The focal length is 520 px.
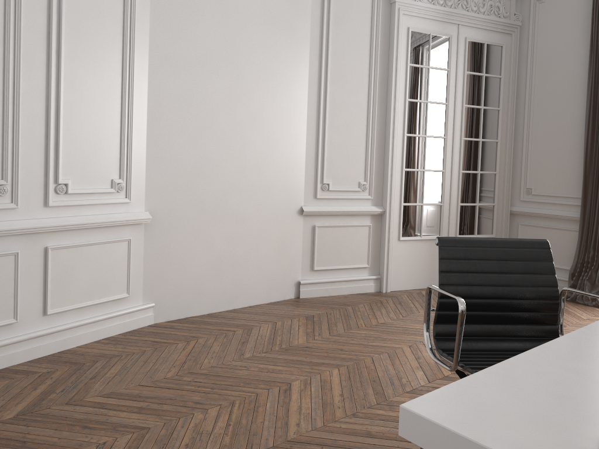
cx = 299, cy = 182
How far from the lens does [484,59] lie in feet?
17.3

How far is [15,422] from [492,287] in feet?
7.03

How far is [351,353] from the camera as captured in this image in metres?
3.28

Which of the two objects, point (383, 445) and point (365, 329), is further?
point (365, 329)

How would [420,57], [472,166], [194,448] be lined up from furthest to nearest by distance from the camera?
[472,166] > [420,57] > [194,448]

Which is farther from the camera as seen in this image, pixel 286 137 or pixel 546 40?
pixel 546 40

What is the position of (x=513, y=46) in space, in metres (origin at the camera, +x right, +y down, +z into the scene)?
(2.24, -1.43, 5.42)

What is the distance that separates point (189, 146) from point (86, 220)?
95 cm

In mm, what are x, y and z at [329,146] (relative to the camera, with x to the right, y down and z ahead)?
(267, -326, 4665)

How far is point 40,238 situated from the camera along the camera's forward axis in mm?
3025

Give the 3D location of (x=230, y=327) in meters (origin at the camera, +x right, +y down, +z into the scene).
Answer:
(-0.50, 1.04, 3.72)

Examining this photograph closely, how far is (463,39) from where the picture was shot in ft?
16.9

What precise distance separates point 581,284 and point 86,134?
4.47 m

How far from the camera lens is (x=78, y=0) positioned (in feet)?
10.3

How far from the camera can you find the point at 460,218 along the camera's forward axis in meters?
5.27

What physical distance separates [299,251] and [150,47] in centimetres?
211

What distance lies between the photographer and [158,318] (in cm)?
375

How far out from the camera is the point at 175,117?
3.75m

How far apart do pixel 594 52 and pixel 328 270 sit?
3228 millimetres

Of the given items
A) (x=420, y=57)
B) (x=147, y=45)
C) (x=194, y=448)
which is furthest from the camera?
(x=420, y=57)

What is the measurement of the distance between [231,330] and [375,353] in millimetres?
1021

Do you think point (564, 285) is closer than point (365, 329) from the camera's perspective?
No

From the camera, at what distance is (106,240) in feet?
11.1
